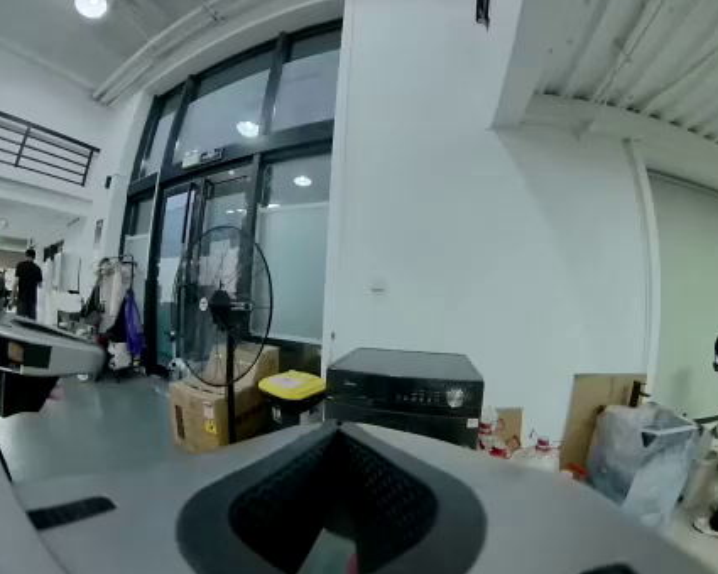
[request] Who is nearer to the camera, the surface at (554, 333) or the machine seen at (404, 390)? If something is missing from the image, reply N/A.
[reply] machine seen at (404, 390)
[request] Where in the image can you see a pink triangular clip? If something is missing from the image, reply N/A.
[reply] N/A
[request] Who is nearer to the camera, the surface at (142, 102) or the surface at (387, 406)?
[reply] surface at (387, 406)
